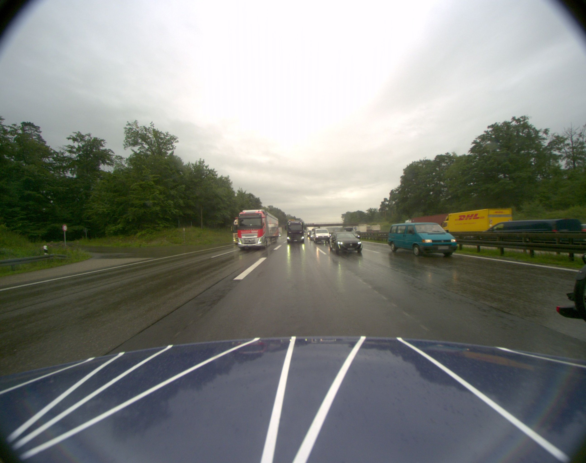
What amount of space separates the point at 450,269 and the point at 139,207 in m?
37.6

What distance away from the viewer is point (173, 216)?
1386 inches

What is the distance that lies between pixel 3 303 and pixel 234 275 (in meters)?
6.17

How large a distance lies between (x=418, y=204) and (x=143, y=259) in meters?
86.0

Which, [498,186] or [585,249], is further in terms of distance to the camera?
[498,186]

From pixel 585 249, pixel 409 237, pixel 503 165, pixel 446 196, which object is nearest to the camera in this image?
pixel 585 249

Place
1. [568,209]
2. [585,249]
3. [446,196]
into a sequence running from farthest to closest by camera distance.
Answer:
[446,196], [568,209], [585,249]

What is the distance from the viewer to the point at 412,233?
39.1 feet

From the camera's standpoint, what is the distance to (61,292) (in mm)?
6593

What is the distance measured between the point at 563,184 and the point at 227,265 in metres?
67.7

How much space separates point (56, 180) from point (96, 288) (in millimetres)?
60922

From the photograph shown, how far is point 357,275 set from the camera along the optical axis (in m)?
7.48

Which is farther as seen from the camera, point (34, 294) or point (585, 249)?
point (34, 294)

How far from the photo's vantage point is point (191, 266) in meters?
11.0

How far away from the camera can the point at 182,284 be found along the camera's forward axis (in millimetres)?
7194

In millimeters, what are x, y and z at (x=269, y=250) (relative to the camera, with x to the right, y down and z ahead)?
(-2275, 1531, 19326)

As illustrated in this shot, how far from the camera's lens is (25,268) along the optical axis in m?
11.4

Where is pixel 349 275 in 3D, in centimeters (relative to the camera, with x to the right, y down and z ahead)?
(203, 152, 757)

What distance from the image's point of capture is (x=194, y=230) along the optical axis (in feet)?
121

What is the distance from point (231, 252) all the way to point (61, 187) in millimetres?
49624

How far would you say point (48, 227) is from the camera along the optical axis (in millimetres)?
40325

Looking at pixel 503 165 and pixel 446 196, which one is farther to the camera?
pixel 446 196

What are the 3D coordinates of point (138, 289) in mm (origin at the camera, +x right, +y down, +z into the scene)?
(-4955, 1775, 6567)
